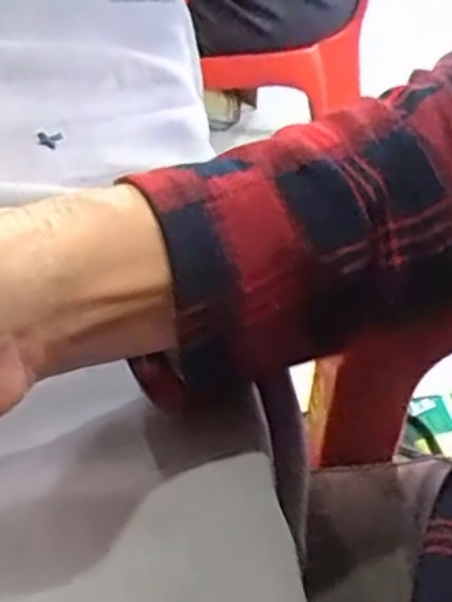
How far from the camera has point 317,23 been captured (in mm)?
1036

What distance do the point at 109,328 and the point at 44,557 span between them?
8.2cm

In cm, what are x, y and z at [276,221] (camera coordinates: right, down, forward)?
(1.5, -2.5, 25.0)

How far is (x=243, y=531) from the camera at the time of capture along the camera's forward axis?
26.6 centimetres

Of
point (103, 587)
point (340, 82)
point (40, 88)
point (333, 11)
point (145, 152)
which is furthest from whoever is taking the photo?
point (340, 82)

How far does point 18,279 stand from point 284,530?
128mm

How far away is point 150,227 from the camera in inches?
9.05

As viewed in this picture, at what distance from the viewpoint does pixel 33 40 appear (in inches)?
20.86

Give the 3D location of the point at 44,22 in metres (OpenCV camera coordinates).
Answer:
(-0.129, -0.197, 0.558)

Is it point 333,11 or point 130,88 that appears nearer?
point 130,88

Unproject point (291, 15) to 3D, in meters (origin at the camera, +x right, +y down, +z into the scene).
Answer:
(0.080, -0.352, 0.996)

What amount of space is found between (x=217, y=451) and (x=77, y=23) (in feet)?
1.245

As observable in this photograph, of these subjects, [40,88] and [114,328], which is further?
[40,88]

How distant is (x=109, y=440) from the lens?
291 millimetres

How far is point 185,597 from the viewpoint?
0.818 feet

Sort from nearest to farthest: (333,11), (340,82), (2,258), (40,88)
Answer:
(2,258)
(40,88)
(333,11)
(340,82)

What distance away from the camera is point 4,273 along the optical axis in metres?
0.198

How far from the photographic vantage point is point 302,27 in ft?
3.362

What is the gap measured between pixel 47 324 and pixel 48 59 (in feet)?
1.164

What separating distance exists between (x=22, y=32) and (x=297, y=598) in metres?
0.433

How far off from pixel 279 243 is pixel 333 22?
2.886ft

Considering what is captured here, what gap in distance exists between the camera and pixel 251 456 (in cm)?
28.5

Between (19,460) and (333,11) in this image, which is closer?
(19,460)
